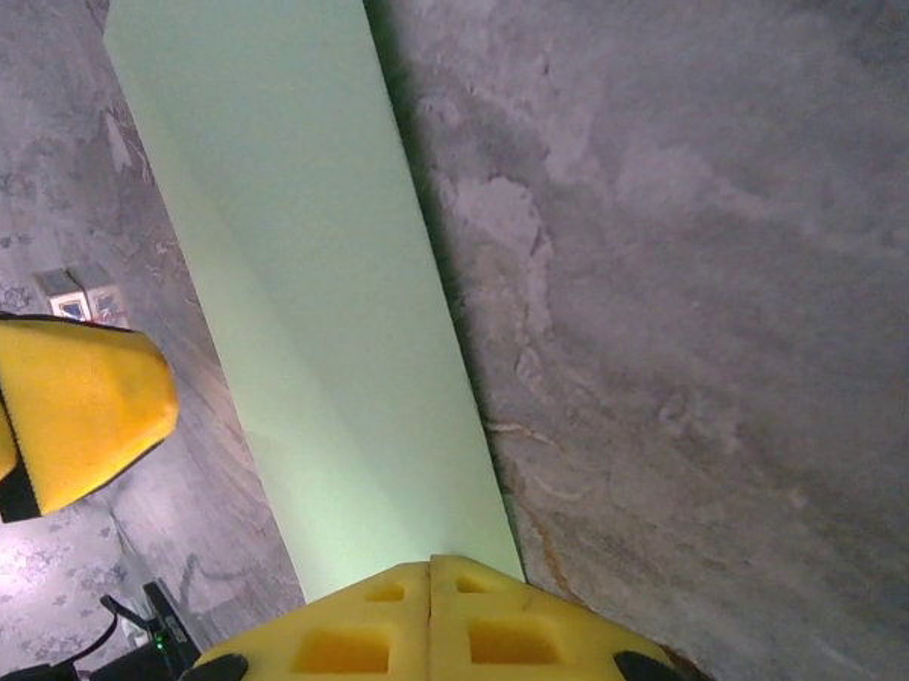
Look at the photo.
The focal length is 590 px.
Could you tell me how far to the left or right the green paper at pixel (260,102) is from the fingers?
A: 2.7 cm left B: 2.7 cm right
Answer: A
What's the along-axis gap between the gripper tips and the green paper?
A: 2.1 cm B: 3.4 cm
Answer: B
Determine the vertical component, in the gripper camera image, of the green paper's offset from the gripper's pointing line.
A: 7.0 cm down B: 7.0 cm up
Answer: B
